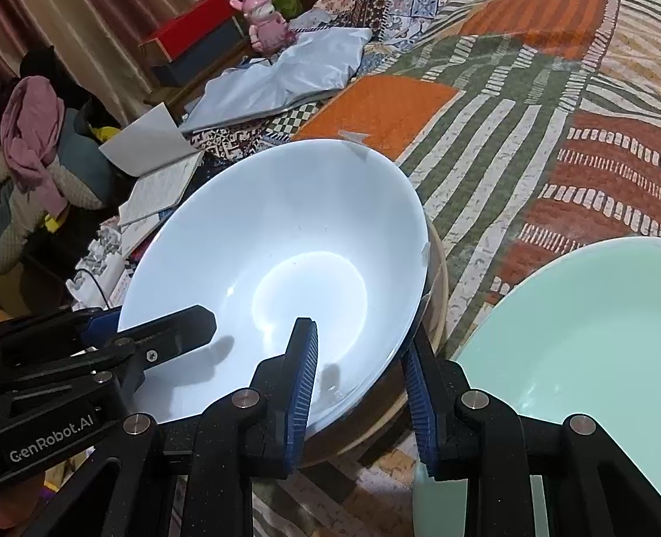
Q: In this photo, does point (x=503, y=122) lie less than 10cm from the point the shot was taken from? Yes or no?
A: no
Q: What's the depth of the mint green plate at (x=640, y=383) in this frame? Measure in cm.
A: 10.5cm.
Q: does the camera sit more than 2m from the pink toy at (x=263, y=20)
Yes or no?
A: no
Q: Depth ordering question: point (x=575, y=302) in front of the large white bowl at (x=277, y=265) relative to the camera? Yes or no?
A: yes
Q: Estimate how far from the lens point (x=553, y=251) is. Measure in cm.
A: About 16.0cm from the camera.
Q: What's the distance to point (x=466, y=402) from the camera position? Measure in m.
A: Point (x=466, y=402) sits about 0.075m away.
